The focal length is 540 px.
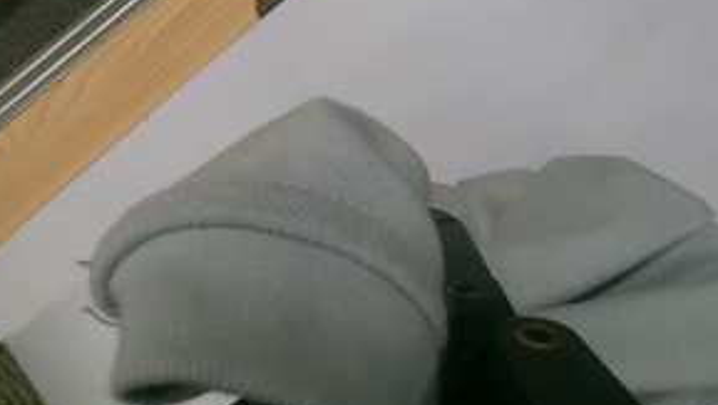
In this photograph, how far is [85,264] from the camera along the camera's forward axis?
1.204 feet

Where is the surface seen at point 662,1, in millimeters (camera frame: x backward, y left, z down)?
(-393, -214, -142)

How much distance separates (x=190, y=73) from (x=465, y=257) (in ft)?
1.243

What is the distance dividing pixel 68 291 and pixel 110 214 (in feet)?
0.197

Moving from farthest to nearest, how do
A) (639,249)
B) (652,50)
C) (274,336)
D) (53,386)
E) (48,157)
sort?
(48,157)
(652,50)
(53,386)
(639,249)
(274,336)

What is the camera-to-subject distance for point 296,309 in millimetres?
66

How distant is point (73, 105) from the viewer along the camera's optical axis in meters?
0.429

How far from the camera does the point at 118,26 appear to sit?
3.409ft

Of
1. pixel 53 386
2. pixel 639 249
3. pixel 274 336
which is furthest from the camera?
pixel 53 386

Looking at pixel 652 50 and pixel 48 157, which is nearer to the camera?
pixel 652 50

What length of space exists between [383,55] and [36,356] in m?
0.320

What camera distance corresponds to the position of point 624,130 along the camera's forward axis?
0.367 meters

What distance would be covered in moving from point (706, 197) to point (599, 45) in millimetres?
124

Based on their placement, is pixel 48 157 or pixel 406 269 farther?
pixel 48 157

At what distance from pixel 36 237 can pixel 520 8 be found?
388mm

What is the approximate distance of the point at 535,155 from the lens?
366mm

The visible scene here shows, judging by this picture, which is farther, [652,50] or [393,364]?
[652,50]

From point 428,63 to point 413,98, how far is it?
2.9 cm

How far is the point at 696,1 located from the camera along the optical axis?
39.0 cm

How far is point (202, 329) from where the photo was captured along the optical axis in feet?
0.212

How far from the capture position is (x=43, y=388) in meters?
0.345

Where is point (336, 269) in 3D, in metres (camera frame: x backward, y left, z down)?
(-0.070, 0.003, 0.009)

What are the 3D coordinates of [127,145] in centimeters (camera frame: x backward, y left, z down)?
(-39.3, 17.1, -4.2)
